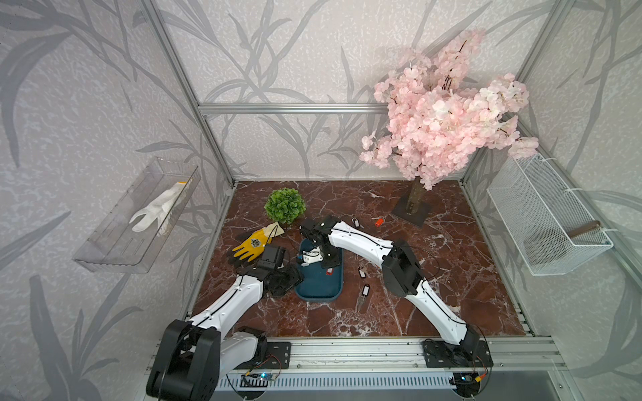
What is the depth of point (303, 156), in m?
1.17
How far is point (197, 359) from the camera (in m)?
0.41
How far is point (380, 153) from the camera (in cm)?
79.4
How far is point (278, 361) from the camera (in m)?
0.73
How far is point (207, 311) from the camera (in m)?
0.48
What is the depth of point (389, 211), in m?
1.11
